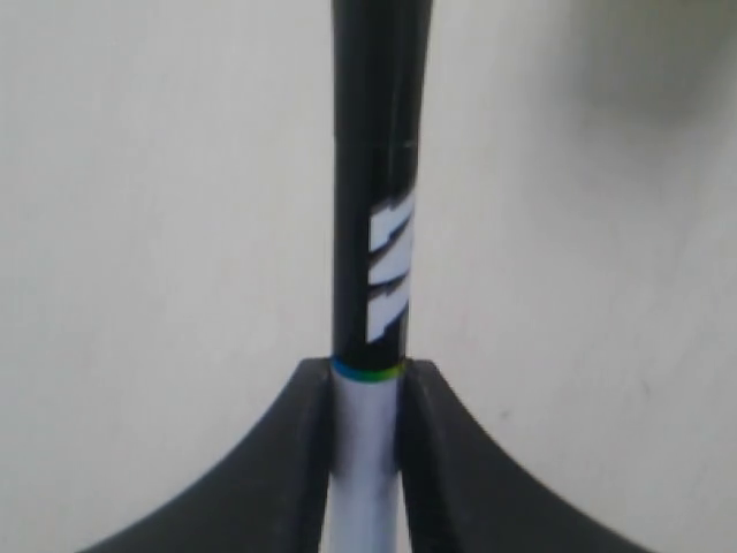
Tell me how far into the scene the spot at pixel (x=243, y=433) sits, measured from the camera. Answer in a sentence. The camera is 241 mm from the spot at pixel (x=243, y=433).
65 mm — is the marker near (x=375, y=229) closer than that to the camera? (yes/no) no
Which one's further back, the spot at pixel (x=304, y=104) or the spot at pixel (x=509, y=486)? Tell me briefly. The spot at pixel (x=304, y=104), by depth.
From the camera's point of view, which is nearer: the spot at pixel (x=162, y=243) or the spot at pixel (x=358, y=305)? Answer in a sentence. I'd say the spot at pixel (x=358, y=305).
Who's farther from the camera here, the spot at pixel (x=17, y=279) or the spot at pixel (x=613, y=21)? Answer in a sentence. The farther one is the spot at pixel (x=17, y=279).
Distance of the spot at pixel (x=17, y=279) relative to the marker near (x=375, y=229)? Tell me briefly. Just about 222 mm.
